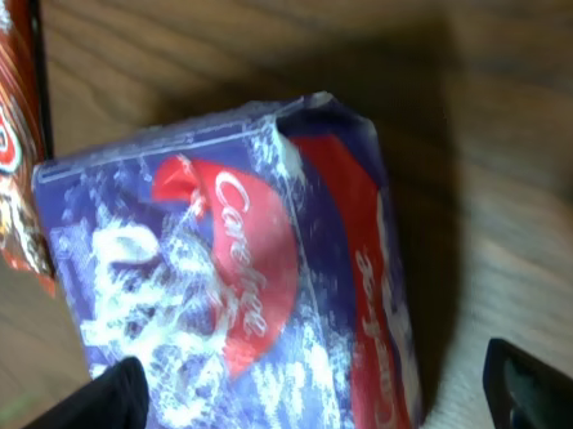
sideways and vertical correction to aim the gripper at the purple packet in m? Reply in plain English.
Lining the jaws up with the purple packet requires a translation of 0.02 m to the left and 0.03 m up.
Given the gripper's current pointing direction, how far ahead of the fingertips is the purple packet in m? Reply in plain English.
In the gripper's forward direction, the gap from the tips to the purple packet measures 0.02 m.
